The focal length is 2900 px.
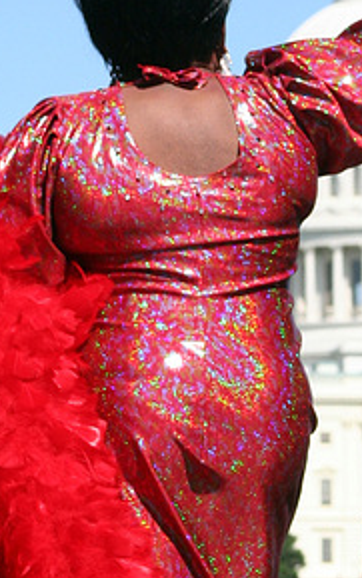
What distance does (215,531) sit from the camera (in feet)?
9.99

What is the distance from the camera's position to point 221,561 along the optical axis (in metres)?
3.04

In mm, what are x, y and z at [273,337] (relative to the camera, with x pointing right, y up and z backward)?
(99, -51, -3108)

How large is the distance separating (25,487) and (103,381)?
8.2 inches

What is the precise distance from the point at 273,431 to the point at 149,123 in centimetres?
38

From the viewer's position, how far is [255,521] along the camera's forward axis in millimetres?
3064

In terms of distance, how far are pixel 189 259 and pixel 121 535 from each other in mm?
352

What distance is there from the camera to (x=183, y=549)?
3.04 metres

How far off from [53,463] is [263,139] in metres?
0.48

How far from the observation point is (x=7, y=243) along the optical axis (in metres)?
3.14

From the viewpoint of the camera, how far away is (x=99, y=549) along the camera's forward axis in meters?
2.90

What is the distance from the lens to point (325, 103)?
10.7 feet

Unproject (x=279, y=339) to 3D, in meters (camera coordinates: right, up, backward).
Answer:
(0.11, -0.05, -3.12)

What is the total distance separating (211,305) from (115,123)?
0.80 feet

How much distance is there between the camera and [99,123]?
3.19 m

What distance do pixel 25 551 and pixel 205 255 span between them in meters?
0.41

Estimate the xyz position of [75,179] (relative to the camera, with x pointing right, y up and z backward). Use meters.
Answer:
(-0.12, 0.12, -3.15)

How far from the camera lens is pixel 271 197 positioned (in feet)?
10.4
